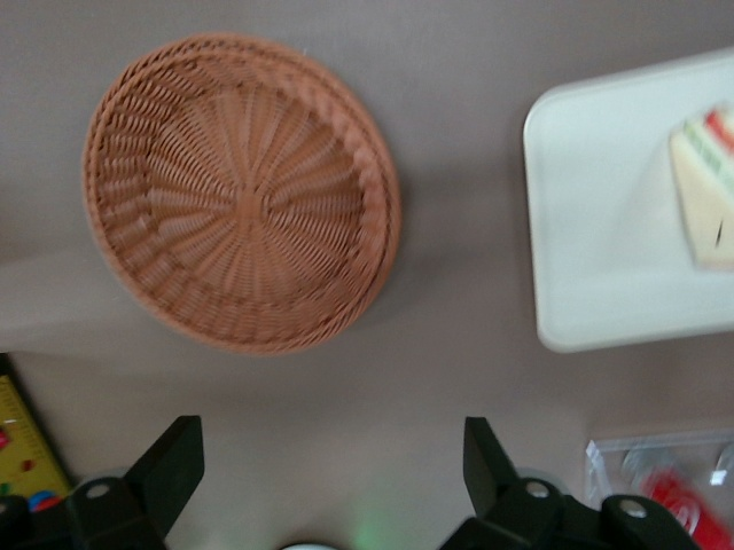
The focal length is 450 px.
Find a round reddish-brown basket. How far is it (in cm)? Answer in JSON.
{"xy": [243, 194], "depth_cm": 44.0}
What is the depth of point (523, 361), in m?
0.502
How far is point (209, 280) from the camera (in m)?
0.477
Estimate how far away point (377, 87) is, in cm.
40.4
